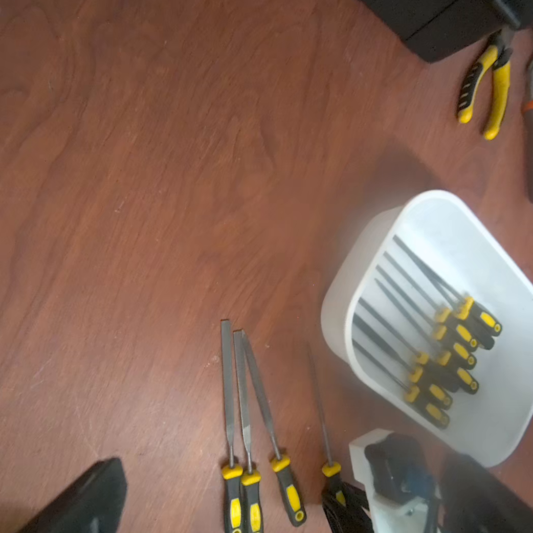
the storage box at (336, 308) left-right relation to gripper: right
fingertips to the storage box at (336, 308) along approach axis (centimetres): 17.5
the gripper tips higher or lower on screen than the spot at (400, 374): lower
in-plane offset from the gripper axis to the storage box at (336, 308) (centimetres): 4.2 right; 6.1 down
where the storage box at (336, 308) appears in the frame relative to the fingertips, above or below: above
